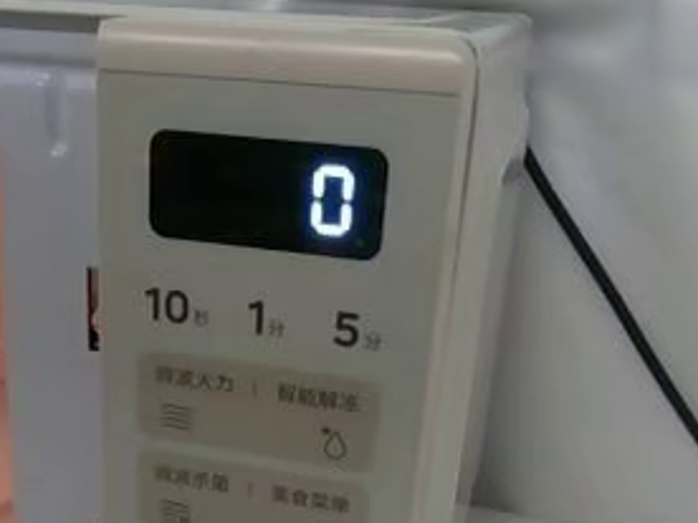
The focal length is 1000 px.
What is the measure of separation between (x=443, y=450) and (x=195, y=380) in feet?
0.224

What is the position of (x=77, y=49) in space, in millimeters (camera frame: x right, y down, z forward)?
(-60, -46, 221)

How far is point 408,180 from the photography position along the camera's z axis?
0.699 feet

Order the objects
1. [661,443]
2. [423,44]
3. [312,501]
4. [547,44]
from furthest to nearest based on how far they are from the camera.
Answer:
1. [661,443]
2. [547,44]
3. [312,501]
4. [423,44]

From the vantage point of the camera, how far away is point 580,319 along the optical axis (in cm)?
51.6

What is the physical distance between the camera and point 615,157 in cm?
48.8

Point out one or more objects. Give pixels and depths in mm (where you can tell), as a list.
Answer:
- black power cord [653,370]
- display [269,193]: 219 mm

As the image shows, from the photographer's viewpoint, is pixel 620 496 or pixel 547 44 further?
pixel 620 496

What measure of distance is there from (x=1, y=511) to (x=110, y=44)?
9.83 inches

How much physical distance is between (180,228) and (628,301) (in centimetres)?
33.1

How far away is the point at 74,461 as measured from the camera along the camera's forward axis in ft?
0.809

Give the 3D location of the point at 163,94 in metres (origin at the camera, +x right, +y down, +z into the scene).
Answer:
(-0.040, -0.036, 0.219)

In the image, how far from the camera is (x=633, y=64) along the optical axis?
18.71 inches

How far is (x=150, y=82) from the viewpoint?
21.8cm

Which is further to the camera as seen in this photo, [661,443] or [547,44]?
[661,443]

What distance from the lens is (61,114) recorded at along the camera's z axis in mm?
225

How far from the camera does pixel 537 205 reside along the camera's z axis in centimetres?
50.5

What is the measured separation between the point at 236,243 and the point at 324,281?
22 mm
